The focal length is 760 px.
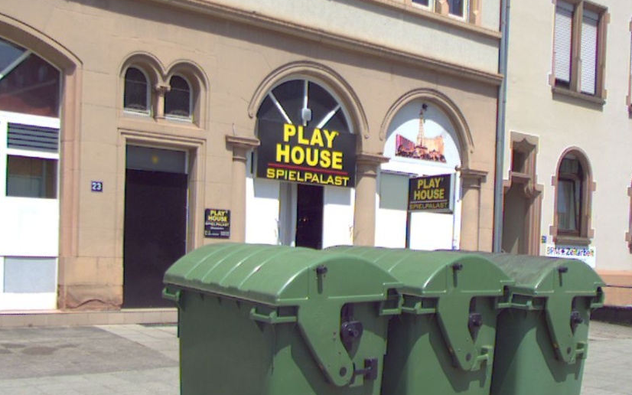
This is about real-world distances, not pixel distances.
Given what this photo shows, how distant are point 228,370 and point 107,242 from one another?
7060 mm

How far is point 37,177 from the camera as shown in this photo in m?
11.2

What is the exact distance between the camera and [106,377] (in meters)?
7.43

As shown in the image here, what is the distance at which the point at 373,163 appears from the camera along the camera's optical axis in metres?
14.3

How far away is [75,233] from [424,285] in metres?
7.36

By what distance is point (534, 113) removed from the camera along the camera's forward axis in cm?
1724

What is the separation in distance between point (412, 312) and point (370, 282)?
50 centimetres

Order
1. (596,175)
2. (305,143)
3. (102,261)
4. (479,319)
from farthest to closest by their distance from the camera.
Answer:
(596,175), (305,143), (102,261), (479,319)

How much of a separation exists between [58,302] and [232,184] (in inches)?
130

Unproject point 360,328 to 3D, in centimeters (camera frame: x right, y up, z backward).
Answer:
(26, -74, -441)

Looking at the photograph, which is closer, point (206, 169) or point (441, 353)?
point (441, 353)

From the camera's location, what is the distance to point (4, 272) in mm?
10486

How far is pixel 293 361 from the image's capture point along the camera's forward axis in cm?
420

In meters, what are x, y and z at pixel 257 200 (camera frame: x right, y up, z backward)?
(-1.00, -0.05, -12.93)

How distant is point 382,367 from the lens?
4.69 meters

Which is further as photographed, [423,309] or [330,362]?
[423,309]

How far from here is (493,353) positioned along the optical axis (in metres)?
5.22

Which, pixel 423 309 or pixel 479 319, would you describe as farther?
pixel 479 319

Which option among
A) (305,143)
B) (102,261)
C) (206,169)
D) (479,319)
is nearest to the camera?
(479,319)

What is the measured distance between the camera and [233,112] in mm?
12526

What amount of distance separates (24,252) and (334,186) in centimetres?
566

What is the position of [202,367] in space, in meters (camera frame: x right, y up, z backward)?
(-0.72, -1.03, -4.72)

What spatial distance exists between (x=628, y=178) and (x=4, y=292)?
1522 cm
